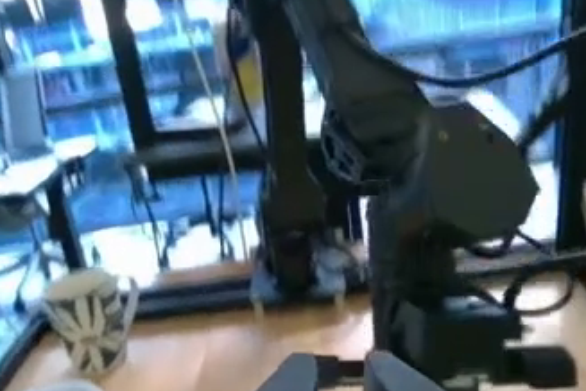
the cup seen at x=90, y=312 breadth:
10cm
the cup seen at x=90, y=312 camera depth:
66cm
